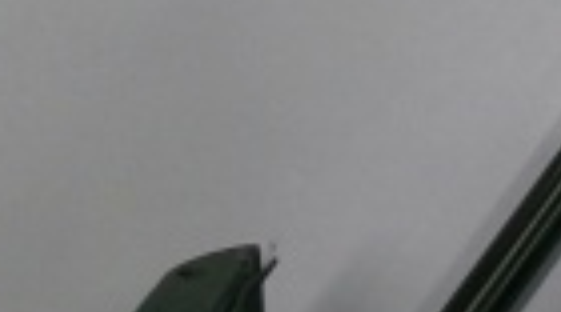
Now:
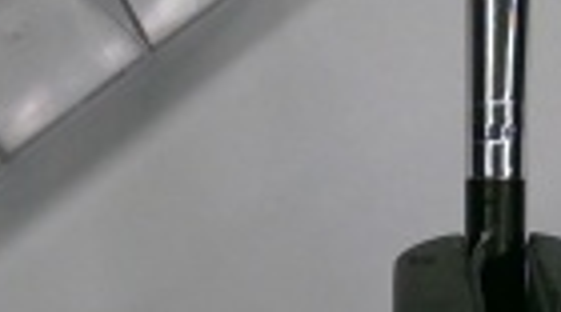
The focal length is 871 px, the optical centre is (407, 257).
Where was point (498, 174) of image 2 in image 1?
moved
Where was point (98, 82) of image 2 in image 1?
out of view
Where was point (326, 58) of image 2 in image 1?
out of view
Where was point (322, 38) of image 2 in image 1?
out of view
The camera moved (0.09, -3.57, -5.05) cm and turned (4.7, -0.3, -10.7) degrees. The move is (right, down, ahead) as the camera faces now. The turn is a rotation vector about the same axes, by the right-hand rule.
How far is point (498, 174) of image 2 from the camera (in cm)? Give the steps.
Same point in image 1: it moved, so can't triangulate
Depth by eye ≈ 8.8 cm
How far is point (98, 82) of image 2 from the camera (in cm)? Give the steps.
Same point in image 1: out of view, so can't triangulate
Depth by eye ≈ 19.8 cm
